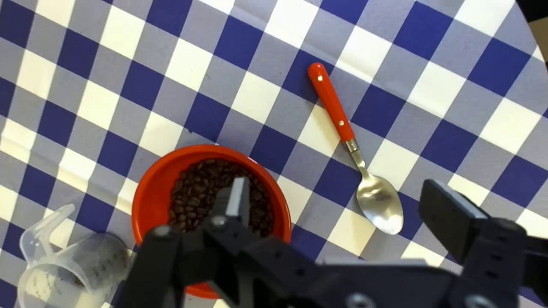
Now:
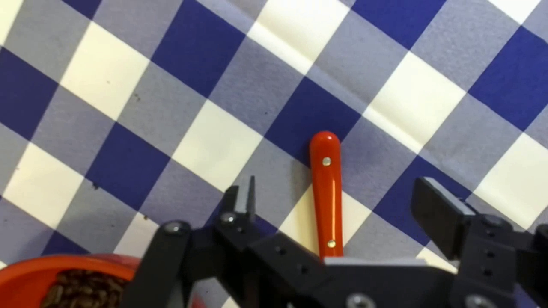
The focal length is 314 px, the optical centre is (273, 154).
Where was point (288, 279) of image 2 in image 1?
on the gripper
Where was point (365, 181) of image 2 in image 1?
[343, 104]
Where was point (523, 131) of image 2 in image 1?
[429, 60]
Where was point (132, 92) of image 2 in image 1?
[205, 74]
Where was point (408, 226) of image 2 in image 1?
[372, 127]
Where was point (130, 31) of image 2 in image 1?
[200, 40]
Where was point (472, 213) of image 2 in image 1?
on the gripper
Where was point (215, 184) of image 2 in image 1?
[258, 119]
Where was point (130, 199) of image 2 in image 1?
[210, 136]
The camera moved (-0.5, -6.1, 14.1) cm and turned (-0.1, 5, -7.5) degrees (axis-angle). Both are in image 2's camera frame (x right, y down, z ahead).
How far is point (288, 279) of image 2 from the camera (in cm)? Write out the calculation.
In image 1: it moves with the camera, so can't triangulate
Depth by eye ≈ 8.1 cm
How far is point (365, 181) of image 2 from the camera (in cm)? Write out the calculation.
In image 1: (343, 104)
Lens distortion: small
With the camera's turn undone = (343, 104) rotated by (0.1, -5, 7.5) degrees = (321, 112)
Disparity in y = 112 − 181 = -69 px
Pixels from centre = 112 − 154 = -42 px
Depth = (focal length × move down − pixels from centre × move ahead) ÷ disparity = (314 × (-6.1) − (-42) × 14.1) ÷ (-69) = (-1915.4 − (-592.2)) ÷ (-69) = -1323.2 ÷ (-69) = 19.2 cm
